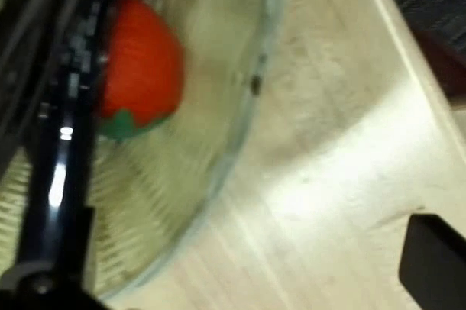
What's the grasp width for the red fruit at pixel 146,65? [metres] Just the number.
0.03
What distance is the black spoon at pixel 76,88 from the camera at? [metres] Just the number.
0.18
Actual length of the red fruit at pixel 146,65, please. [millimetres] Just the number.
42
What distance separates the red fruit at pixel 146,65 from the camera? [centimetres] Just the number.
18
